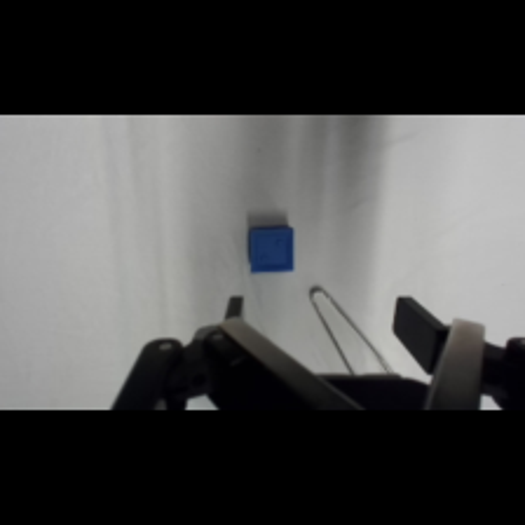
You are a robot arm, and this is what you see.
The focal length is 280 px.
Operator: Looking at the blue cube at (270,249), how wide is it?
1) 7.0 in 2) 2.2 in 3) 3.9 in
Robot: 2
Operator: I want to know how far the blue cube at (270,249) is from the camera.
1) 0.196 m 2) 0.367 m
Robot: 2
